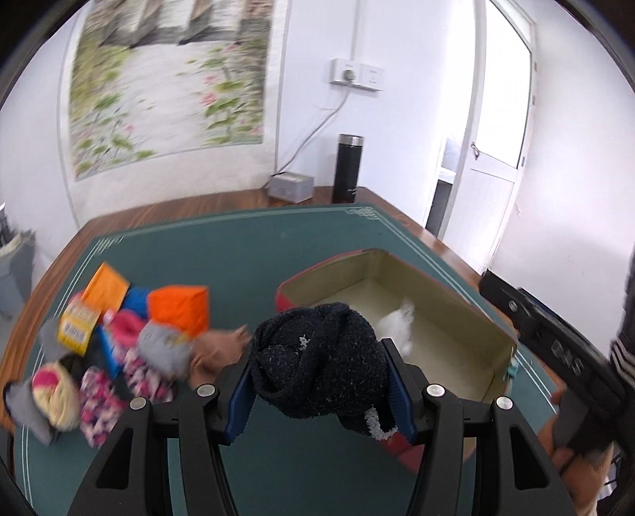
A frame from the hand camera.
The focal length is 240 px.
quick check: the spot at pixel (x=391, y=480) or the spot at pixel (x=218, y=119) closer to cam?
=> The spot at pixel (x=391, y=480).
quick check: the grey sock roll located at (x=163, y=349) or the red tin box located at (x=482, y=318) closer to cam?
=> The grey sock roll.
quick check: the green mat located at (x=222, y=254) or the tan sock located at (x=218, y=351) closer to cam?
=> The tan sock.
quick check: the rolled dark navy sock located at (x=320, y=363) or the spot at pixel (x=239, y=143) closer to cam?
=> The rolled dark navy sock located at (x=320, y=363).
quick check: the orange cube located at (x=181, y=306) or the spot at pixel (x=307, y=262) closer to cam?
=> The orange cube located at (x=181, y=306).
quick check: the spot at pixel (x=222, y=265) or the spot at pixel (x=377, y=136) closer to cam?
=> The spot at pixel (x=222, y=265).
